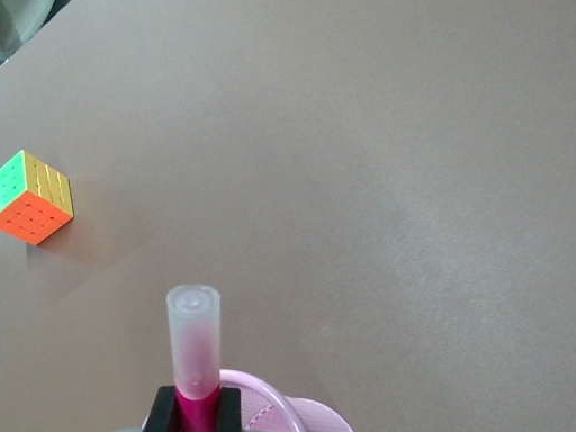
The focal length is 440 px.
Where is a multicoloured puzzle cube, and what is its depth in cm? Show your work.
Location: (27, 197)
Opposite edges: (0, 170), (53, 230)
Size in pixels = √((53 − 0)² + (230 − 170)²) = 80 px
True size ≈ 7.8 cm
Depth = focal length × true size / size in pixels = 440 × 7.8 / 80 = 42.9 cm
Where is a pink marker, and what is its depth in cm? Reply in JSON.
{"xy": [195, 376], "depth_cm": 13.7}
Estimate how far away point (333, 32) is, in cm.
35.7
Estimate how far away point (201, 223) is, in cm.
35.8
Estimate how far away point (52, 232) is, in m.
0.45
